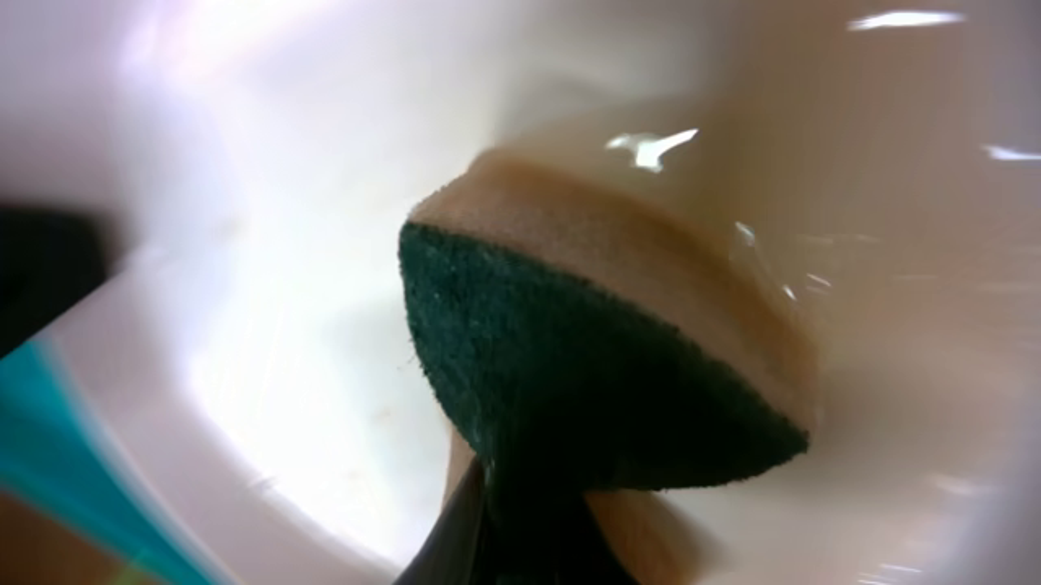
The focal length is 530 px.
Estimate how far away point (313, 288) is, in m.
0.108
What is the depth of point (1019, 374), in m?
0.073
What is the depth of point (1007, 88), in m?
0.061
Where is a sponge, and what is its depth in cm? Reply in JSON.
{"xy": [620, 368], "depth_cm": 7.2}
